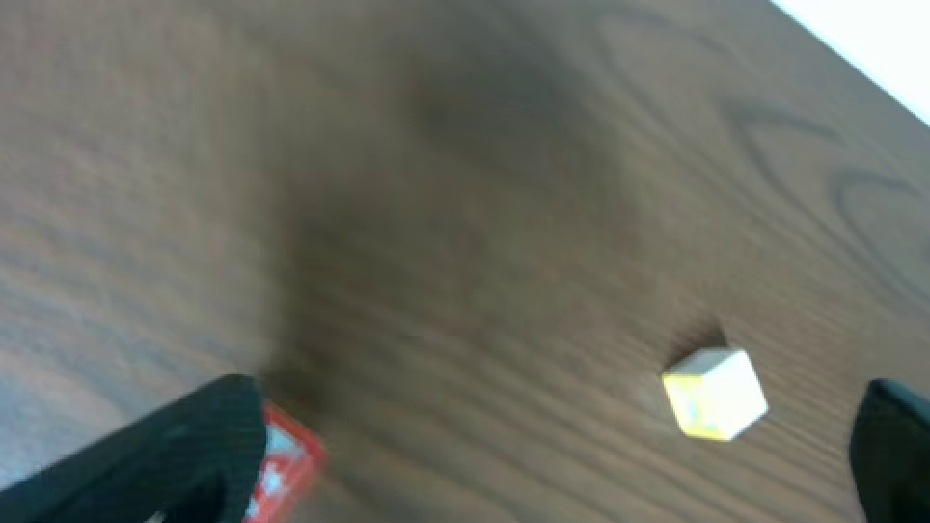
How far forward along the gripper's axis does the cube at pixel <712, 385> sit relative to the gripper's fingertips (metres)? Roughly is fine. The axial distance from the jaws to the cube at pixel <712, 385> is 0.14 metres.
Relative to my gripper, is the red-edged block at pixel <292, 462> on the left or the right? To grasp the red-edged block at pixel <292, 462>, the jaws have to slide left.
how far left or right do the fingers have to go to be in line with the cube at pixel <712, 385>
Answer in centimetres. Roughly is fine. The sideways correction needed to align the end effector with the cube at pixel <712, 385> is 7 centimetres to the right.
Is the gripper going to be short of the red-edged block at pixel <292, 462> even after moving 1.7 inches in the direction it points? yes
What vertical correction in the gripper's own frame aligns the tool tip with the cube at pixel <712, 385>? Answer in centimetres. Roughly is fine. The up/down move of the end effector in its own frame that lines it up with the cube at pixel <712, 385> is 13 centimetres down.
